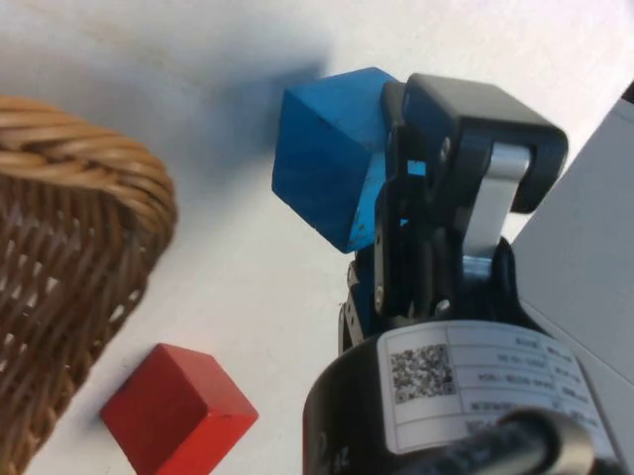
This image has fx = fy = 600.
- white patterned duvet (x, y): Can't see any white patterned duvet
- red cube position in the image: (x=179, y=408)
